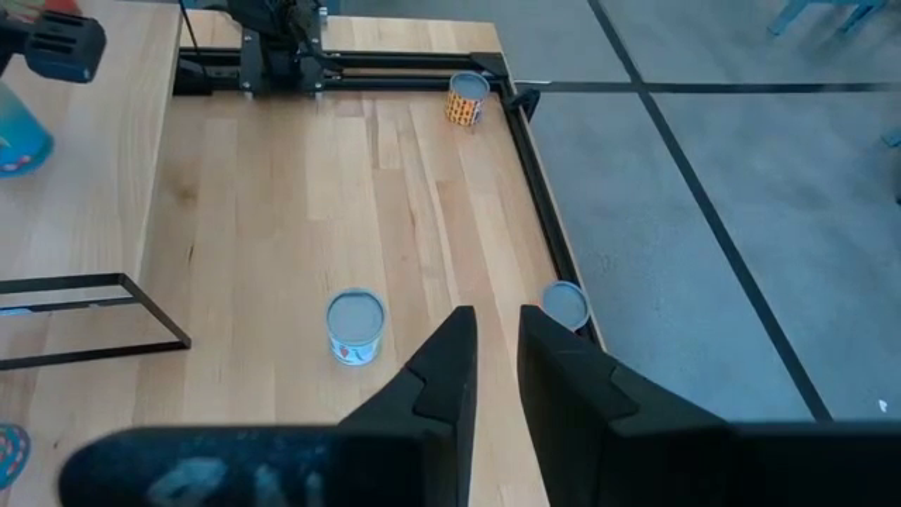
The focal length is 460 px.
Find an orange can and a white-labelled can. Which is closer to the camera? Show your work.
Orange can: at (470, 89), depth ≈ 72.9 cm
White-labelled can: at (355, 310), depth ≈ 49.4 cm
Depths: 49.4 < 72.9
Closer to the camera: white-labelled can
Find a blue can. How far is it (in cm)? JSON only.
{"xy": [26, 140], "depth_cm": 41.2}
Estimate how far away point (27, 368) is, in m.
0.48
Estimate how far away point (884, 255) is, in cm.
202.5
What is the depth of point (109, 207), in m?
0.43
